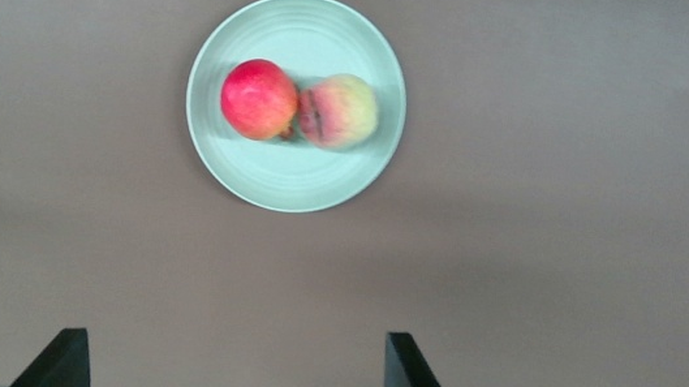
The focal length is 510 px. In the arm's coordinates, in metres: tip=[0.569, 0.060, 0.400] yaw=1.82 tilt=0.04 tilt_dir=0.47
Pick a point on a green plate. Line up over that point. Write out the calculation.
Green plate: at (311, 34)
Where the gripper would land: (259, 159)
Gap right in the image ≈ 0.058 m
Gap up in the image ≈ 0.132 m
Image right, in the arm's axes = (cos(yaw), sin(yaw)) = (cos(1.82), sin(1.82)) = (-0.247, 0.969)
Image up, in the arm's axes = (-sin(yaw), cos(yaw)) = (-0.969, -0.247)
Move = gap right × image right + gap up × image up = 0.058 × (-0.247, 0.969) + 0.132 × (-0.969, -0.247) = (-0.142, 0.024) m
New position = tip + move = (0.569, 0.060) + (-0.142, 0.024) = (0.427, 0.084) m
Length of the move = √((-0.142)² + 0.024²) = 0.144 m
Lined up before the move (within 0.02 m)? 0.144 ≥ 0.02, so no
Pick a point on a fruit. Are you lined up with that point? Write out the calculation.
Fruit: at (259, 95)
Where the gripper would land: (259, 159)
Gap right in the image ≈ 0.003 m
Gap up in the image ≈ 0.070 m
Image right, in the arm's axes = (cos(yaw), sin(yaw)) = (cos(1.82), sin(1.82)) = (-0.247, 0.969)
Image up, in the arm's axes = (-sin(yaw), cos(yaw)) = (-0.969, -0.247)
Move = gap right × image right + gap up × image up = 0.003 × (-0.247, 0.969) + 0.070 × (-0.969, -0.247) = (-0.069, -0.014) m
New position = tip + move = (0.569, 0.060) + (-0.069, -0.014) = (0.500, 0.046) m
Length of the move = √((-0.069)² + (-0.014)²) = 0.070 m
Lined up (within 0.02 m)? 0.070 ≥ 0.02, so no
